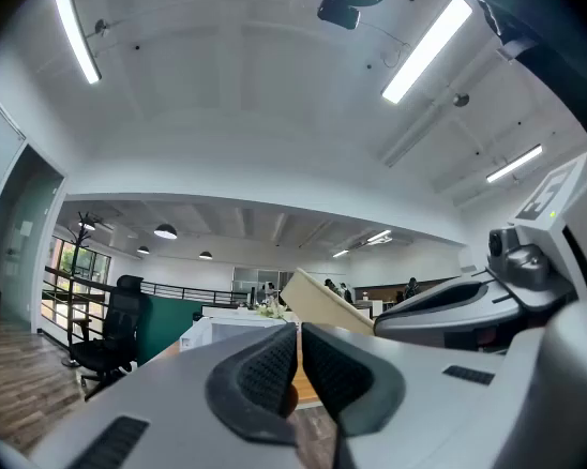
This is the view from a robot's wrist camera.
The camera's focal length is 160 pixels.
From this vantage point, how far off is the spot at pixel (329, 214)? Estimated at 203.0 cm.
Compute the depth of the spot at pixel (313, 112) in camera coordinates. Somewhere near 215.8 cm.
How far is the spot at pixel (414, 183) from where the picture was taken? 272.1 cm, roughly.
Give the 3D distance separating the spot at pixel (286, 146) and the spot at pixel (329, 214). Around 119.8 cm.
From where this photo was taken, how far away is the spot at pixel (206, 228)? Roughly 540.0 cm from the viewpoint.
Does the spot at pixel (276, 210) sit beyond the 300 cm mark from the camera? nope
